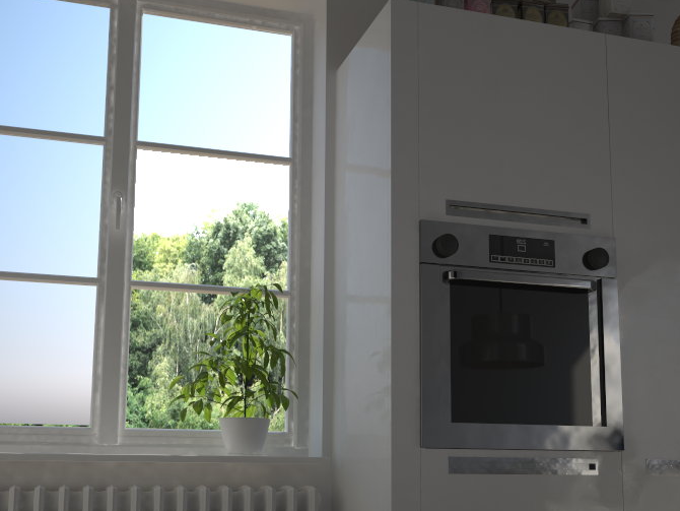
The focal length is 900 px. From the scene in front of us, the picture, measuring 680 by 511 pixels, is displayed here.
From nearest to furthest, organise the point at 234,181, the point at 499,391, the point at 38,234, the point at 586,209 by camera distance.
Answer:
1. the point at 499,391
2. the point at 586,209
3. the point at 38,234
4. the point at 234,181

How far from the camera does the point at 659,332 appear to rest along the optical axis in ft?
8.58

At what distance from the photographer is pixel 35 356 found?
273cm

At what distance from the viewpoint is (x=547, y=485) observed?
2401 millimetres

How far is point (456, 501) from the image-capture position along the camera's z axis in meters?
2.31

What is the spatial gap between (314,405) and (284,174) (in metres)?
10.2

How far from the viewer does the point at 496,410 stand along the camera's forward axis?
2.40 m

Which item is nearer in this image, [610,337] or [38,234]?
[610,337]

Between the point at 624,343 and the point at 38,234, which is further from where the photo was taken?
the point at 38,234

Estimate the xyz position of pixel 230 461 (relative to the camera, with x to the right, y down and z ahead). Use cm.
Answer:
(-32, 60, 257)

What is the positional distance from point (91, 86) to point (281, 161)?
664mm

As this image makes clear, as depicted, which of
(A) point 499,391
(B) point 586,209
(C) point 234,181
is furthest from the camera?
(C) point 234,181

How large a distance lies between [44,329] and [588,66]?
72.0 inches

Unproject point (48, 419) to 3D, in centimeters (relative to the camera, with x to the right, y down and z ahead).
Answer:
(-89, 50, 270)

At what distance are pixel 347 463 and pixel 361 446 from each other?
14 centimetres

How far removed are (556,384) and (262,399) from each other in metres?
9.85

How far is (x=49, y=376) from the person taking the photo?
273cm

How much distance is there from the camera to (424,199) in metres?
2.47

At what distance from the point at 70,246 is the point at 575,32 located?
1.68 m

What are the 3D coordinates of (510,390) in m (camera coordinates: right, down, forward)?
(0.46, 0.37, 2.43)

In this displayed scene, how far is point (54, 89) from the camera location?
294 centimetres

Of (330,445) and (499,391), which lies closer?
(499,391)

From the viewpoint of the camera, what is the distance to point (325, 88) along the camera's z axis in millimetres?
3033
